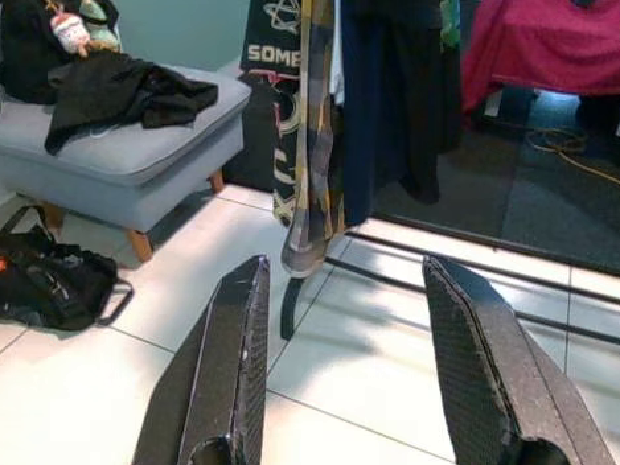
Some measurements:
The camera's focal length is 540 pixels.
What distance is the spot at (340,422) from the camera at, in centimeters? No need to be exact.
Approximately 95 centimeters
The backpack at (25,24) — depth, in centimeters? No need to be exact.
Approximately 115 centimeters
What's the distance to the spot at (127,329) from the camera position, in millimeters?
Approximately 1145 millimeters
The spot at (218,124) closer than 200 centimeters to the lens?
Yep
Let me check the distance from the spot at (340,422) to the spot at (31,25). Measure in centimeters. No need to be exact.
Approximately 105 centimeters
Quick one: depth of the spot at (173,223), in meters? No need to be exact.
Approximately 1.44 meters
